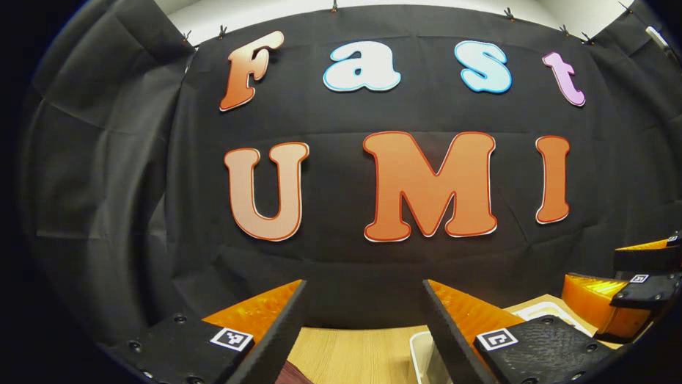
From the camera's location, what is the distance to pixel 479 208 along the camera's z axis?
1.768ft

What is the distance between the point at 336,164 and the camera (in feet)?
1.997

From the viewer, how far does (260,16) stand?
0.697 m

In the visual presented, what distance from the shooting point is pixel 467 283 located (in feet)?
1.895

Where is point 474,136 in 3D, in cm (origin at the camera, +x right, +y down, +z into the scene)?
(35.1, -16.1, 53.3)

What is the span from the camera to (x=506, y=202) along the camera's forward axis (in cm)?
51.8

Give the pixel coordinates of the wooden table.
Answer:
(352, 357)

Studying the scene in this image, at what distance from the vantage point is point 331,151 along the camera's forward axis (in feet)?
2.000

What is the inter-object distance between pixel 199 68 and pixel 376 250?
1046 mm

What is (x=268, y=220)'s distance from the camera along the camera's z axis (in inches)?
25.86

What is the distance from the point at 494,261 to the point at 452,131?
0.439m

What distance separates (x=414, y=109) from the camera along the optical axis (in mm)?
583

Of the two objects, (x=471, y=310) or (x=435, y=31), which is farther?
(x=435, y=31)

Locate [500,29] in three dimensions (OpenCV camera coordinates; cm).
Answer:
(59.9, -70.1, 52.6)

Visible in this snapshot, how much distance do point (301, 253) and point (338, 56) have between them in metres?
0.676

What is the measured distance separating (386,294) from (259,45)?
3.389ft

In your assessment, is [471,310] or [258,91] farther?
[258,91]
